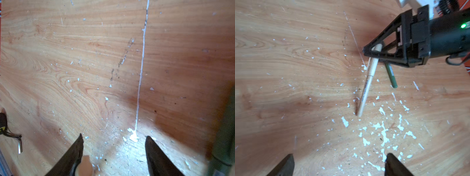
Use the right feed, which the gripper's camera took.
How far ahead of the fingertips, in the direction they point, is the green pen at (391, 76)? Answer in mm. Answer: 224 mm
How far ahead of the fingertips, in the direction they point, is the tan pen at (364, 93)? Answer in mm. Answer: 144 mm
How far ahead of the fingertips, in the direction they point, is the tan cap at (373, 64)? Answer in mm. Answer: 158 mm
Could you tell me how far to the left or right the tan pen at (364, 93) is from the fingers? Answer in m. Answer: right 0.054 m
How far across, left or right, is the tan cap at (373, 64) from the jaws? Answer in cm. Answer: right 6.8 cm
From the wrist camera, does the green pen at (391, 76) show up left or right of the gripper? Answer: right
